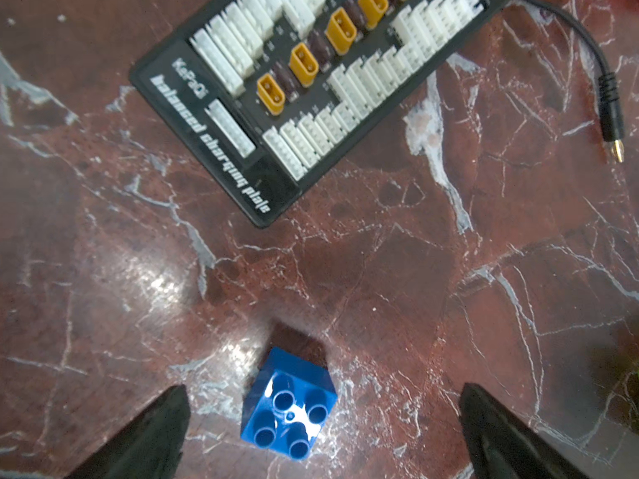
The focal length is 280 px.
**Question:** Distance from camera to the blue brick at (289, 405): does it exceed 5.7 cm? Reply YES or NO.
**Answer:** YES.

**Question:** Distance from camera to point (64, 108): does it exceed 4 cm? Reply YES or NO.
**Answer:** YES.

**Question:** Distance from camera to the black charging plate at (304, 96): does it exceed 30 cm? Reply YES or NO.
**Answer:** NO.

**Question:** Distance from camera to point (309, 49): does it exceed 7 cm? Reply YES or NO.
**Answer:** YES.

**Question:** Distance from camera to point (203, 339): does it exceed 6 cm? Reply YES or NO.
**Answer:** YES.

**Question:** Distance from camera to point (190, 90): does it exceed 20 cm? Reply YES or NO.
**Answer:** NO.

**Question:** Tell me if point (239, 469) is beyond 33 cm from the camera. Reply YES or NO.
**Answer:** NO.

